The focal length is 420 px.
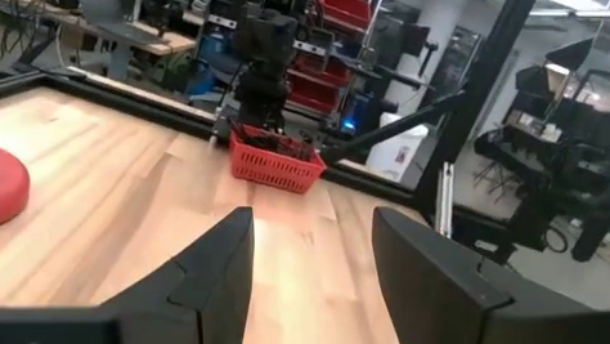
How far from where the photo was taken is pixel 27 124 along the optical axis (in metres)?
0.543

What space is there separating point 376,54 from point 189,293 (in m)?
4.482

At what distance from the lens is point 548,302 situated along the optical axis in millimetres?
64

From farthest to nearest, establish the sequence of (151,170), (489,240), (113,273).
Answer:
(489,240) > (151,170) > (113,273)

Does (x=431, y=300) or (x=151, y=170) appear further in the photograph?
(x=151, y=170)

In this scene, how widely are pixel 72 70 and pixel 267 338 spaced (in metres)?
0.668

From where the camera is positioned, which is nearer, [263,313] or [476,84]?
[263,313]

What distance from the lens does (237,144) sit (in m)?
0.620

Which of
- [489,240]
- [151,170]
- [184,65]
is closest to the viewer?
[151,170]

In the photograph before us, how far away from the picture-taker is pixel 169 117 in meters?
0.736

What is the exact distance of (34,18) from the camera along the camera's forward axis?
1747 millimetres

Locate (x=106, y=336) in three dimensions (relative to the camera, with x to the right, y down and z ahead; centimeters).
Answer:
(-1.7, 1.4, 3.5)

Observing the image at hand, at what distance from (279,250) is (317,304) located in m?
0.091

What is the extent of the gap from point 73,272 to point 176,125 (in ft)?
1.440

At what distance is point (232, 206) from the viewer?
552mm

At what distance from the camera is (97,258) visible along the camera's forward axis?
0.362 meters

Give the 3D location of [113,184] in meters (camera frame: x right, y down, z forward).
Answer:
(-0.229, 0.015, 0.485)

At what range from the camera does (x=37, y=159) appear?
1.546 feet

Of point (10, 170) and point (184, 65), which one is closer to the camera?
point (10, 170)

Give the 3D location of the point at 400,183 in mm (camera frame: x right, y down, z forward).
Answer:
(196, 23, 875)

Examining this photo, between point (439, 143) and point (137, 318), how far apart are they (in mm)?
797

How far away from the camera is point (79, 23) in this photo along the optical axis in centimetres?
174.6

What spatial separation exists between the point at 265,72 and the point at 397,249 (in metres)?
0.635
